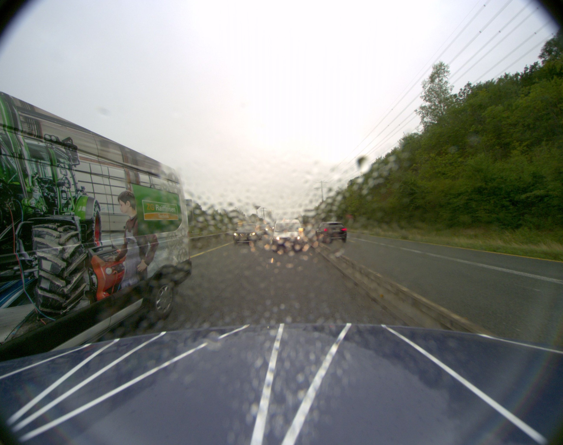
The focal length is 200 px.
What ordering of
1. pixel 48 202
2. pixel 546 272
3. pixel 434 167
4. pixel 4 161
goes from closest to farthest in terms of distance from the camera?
pixel 4 161 < pixel 48 202 < pixel 546 272 < pixel 434 167

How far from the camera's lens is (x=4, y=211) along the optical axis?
148 cm

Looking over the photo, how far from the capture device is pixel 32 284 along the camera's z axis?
5.22ft

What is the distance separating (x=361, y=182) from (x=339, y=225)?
123 feet

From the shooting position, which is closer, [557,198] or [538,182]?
[557,198]

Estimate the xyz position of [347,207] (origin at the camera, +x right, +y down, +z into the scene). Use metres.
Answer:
(14.90, -3.95, 45.43)

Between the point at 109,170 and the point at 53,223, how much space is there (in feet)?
3.10

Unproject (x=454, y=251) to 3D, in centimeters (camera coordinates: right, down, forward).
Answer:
(850, 134, 975)

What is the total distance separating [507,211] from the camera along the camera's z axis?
38.4ft

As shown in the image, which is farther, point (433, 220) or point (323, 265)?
point (433, 220)

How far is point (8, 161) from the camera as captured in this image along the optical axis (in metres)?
1.54

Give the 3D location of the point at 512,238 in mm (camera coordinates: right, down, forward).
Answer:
(12437, 721, 10717)

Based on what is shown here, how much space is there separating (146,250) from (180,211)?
1.24m

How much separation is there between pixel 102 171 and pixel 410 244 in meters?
15.2

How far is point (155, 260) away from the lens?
312 centimetres

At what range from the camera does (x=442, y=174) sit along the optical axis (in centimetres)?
2039

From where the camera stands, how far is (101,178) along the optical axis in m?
2.32

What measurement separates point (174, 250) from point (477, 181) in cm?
1793

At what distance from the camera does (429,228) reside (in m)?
17.3

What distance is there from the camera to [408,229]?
19758 millimetres

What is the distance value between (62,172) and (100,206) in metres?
0.45

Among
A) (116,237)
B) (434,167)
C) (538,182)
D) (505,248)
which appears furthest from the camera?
(434,167)

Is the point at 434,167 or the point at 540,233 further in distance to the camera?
the point at 434,167
